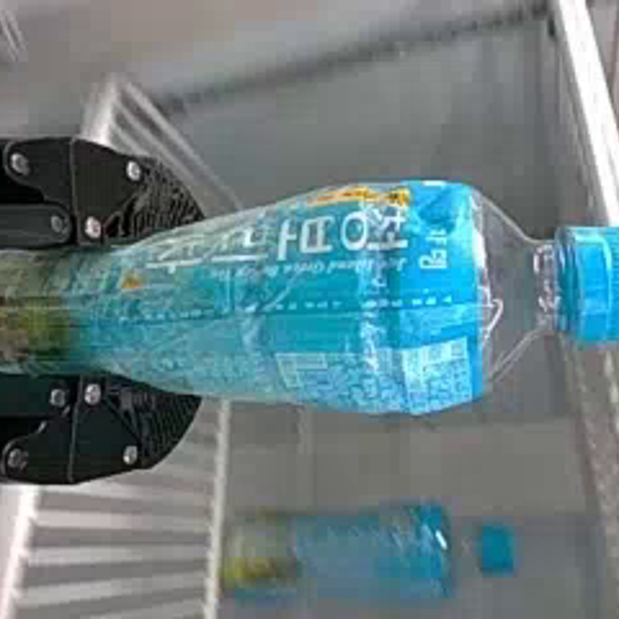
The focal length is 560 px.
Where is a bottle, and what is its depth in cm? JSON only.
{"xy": [359, 297], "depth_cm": 10.0}
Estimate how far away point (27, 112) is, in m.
0.400
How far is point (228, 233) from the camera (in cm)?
12.2
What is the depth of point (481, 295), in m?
0.101
